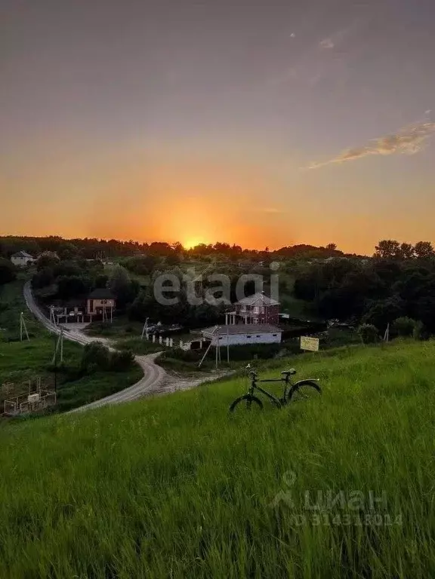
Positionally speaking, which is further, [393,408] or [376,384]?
[376,384]

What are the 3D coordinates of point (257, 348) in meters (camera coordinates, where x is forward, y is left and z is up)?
(49.16, -5.00, -7.47)

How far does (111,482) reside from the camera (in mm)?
3924

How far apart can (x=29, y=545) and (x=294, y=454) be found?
7.00ft

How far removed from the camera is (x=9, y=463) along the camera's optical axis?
6301 millimetres

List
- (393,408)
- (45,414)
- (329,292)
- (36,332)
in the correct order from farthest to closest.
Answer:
1. (329,292)
2. (36,332)
3. (45,414)
4. (393,408)

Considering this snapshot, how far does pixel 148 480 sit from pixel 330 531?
2.16 meters

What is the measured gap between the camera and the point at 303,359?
962 inches

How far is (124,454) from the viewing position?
493cm

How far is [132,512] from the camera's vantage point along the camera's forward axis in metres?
3.05

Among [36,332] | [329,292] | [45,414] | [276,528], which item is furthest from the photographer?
[329,292]

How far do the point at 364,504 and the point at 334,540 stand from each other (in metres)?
0.41

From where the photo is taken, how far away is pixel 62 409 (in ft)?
85.5

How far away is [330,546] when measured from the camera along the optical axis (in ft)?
6.72

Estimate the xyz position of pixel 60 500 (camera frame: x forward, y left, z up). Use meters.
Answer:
(3.74, 1.51, -2.03)

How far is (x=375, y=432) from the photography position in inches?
141

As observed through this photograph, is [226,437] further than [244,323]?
No

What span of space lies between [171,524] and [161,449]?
236 centimetres

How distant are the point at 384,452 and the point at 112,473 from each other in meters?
2.88

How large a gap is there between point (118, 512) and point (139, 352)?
44.1 m

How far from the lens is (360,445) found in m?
3.28

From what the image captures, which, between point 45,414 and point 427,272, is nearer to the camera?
point 45,414

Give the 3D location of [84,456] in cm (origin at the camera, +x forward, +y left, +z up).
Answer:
(552, 188, -237)
